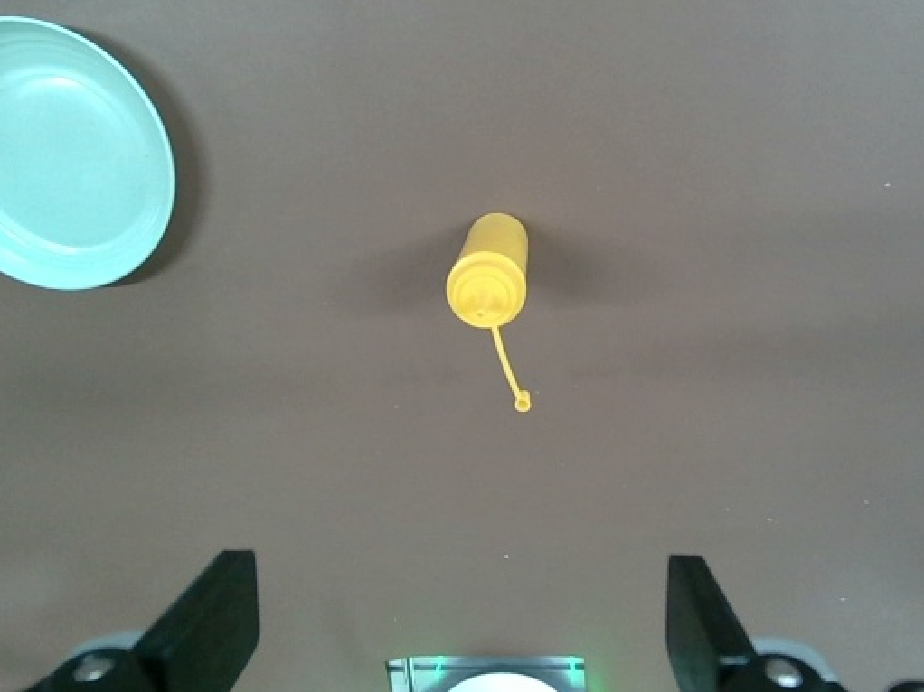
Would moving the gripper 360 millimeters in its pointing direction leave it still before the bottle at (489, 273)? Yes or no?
no
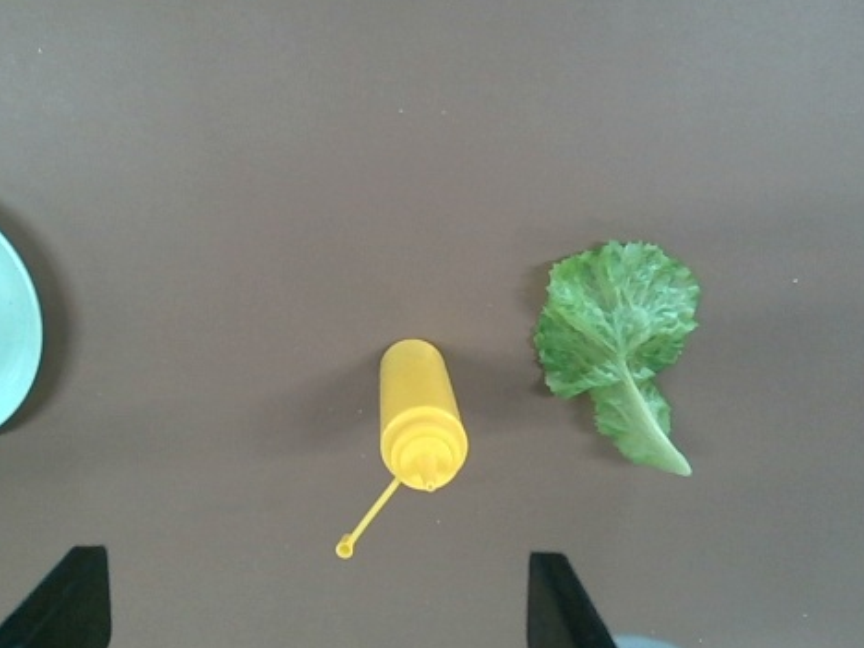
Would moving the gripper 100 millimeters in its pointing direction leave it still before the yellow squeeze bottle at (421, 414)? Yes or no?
yes
